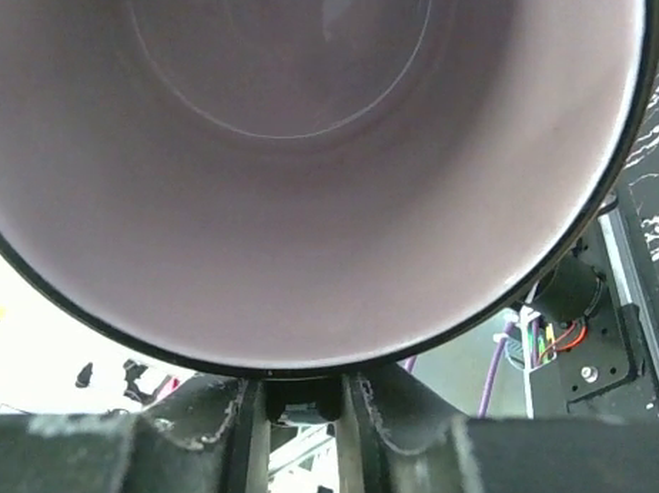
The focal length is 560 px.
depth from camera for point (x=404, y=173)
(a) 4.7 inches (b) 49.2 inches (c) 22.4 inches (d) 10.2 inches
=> (a)
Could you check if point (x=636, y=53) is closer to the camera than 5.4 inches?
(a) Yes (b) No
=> (a)
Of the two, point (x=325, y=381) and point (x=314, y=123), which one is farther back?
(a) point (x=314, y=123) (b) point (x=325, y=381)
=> (a)
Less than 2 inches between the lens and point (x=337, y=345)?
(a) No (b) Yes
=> (a)
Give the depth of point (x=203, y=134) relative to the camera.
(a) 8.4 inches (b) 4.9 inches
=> (b)
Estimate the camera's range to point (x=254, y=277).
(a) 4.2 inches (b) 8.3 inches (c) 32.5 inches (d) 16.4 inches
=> (a)
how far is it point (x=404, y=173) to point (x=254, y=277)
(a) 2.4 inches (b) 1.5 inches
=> (b)
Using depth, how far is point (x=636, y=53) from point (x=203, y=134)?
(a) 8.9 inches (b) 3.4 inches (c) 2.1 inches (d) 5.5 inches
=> (b)
